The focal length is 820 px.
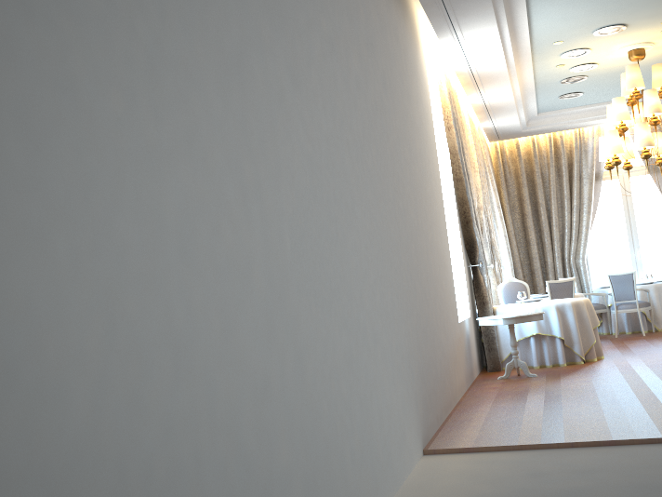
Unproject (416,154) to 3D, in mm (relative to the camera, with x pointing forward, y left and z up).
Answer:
(8109, -833, 919)

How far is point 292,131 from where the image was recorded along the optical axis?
404cm

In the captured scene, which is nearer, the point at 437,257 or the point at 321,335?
the point at 321,335

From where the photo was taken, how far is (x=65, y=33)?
2109 millimetres

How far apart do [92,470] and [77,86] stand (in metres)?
0.98

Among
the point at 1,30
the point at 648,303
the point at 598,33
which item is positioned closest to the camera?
the point at 1,30

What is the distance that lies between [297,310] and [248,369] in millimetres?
718

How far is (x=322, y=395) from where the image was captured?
13.1ft

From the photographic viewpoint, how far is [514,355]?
10.4m

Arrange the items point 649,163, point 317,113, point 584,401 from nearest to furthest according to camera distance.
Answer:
1. point 317,113
2. point 584,401
3. point 649,163

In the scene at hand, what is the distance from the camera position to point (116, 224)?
2256 millimetres

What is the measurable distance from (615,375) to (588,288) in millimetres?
7347

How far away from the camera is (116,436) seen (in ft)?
7.00

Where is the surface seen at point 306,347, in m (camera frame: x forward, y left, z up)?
(3.83, 0.11, -0.46)

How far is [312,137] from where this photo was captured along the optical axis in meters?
4.40

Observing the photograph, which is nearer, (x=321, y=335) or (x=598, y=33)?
(x=321, y=335)

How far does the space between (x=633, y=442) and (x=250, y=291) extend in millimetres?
3925

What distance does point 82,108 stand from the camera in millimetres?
2147

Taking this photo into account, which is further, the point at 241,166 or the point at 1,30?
the point at 241,166

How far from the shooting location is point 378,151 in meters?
6.21

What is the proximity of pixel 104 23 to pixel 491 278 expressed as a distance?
12034 millimetres

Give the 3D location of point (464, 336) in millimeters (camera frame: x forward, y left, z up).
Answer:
(10092, -1605, -1055)

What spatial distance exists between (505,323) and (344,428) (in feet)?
20.1
